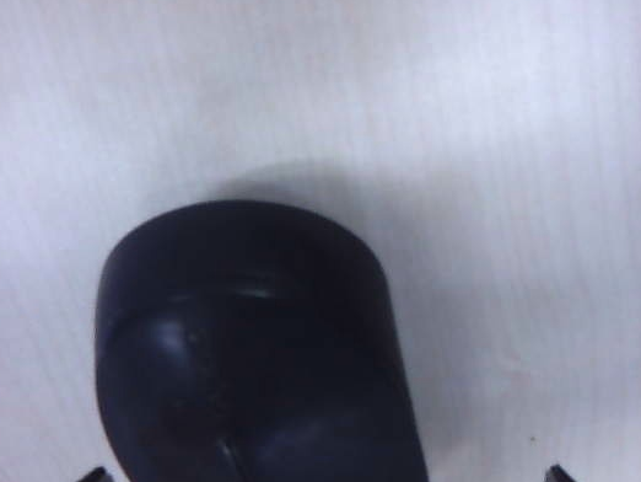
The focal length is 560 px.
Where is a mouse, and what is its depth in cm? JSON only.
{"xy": [257, 378], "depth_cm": 9.8}
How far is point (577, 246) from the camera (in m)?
0.122
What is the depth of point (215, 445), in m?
0.102
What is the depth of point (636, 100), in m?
0.110
